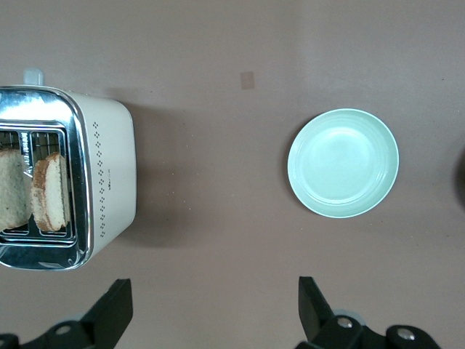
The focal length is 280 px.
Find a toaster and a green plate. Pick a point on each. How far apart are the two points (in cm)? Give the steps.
Toaster: at (102, 174), depth ≈ 39.9 cm
Green plate: at (343, 163), depth ≈ 52.1 cm
Gap across the image ≈ 39.1 cm
Depth gap = 52.1 - 39.9 = 12.2 cm
Total distance = √(gap across the image² + depth gap²) = √(39.1² + 12.2²) = 41.0 cm
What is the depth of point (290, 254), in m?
0.564
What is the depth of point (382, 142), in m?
0.505
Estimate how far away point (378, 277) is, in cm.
56.7
